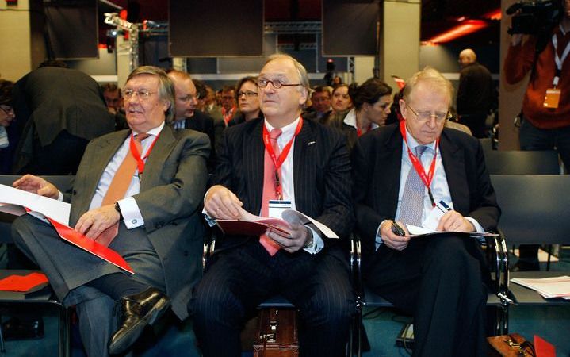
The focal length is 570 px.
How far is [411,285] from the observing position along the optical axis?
2562 mm

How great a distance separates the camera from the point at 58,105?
3.94 meters

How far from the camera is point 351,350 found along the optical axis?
8.57ft

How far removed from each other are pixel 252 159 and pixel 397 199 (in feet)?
2.43

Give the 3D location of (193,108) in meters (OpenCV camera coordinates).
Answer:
(-0.73, -0.56, 4.52)

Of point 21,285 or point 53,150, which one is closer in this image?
point 21,285

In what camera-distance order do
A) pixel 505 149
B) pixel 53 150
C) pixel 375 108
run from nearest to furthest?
pixel 53 150 < pixel 375 108 < pixel 505 149

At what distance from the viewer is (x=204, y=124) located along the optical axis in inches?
182

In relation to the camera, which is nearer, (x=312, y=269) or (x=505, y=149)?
(x=312, y=269)

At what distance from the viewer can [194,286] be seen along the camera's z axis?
108 inches

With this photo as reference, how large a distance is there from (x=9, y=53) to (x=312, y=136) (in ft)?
22.8

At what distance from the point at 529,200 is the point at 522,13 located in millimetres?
1541

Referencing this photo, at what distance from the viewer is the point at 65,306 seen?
98.9 inches

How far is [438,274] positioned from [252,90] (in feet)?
9.57

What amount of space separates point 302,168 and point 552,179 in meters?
1.48

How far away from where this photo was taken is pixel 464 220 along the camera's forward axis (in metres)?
2.54

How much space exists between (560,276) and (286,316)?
1.41 m

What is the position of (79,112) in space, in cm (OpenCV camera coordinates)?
(-143, -46, 395)

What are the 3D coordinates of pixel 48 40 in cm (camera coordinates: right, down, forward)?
(-358, -208, 859)

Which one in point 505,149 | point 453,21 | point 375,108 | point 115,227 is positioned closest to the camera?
point 115,227

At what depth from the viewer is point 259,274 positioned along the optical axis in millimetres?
2604

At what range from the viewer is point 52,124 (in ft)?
12.6

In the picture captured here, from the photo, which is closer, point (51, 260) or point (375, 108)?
point (51, 260)
